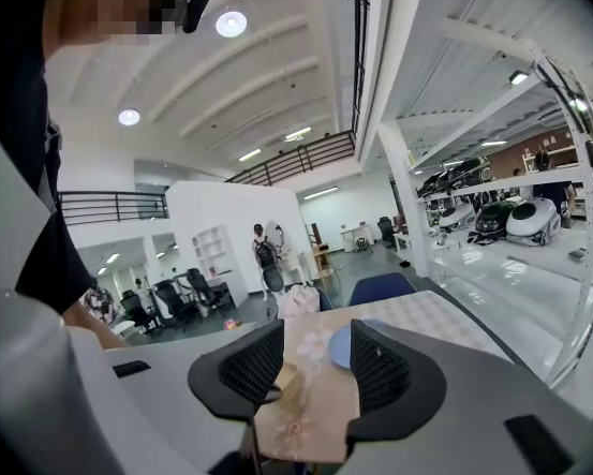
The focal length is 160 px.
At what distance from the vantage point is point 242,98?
458.8 centimetres

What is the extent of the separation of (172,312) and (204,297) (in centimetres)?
114.2

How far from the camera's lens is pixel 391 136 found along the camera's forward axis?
1.84 m

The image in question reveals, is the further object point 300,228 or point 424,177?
point 300,228

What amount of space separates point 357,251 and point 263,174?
4083 millimetres

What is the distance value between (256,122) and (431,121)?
634.7 cm

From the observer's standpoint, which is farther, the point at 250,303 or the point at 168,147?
the point at 168,147

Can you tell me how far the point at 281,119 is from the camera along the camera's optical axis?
6190 mm

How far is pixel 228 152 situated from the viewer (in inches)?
298.25

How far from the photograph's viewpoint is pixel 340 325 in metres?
0.67

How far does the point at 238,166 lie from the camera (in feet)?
26.95

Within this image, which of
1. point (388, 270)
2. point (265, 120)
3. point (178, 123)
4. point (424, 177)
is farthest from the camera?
point (265, 120)

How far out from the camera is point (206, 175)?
718.5cm

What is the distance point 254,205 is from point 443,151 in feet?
11.23

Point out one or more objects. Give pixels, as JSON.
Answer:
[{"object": "container", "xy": [285, 379]}]

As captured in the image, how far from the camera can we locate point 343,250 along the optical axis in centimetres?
578.9

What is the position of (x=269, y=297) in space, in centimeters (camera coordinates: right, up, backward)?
(-62.6, -137.3, -357.2)

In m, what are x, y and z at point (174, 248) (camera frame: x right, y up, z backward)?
(-4.007, -0.323, -4.677)
